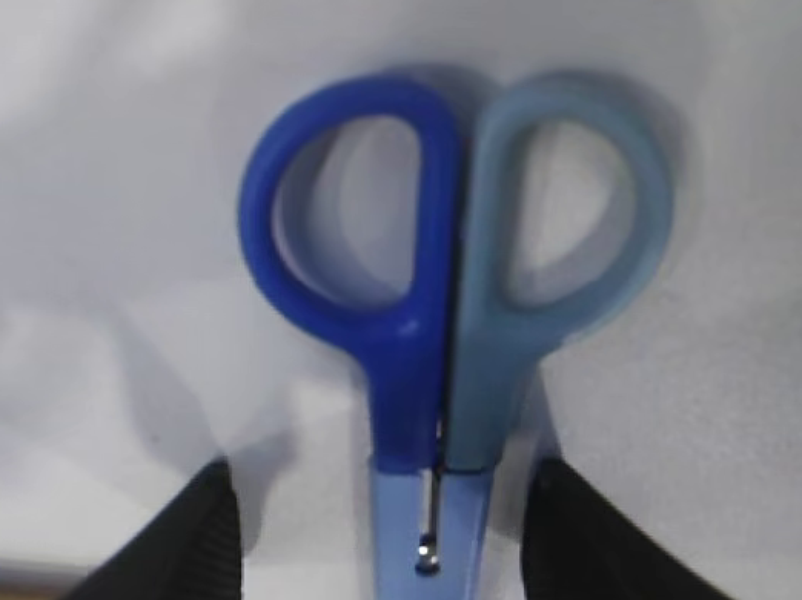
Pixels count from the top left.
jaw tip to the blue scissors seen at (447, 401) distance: 24 mm
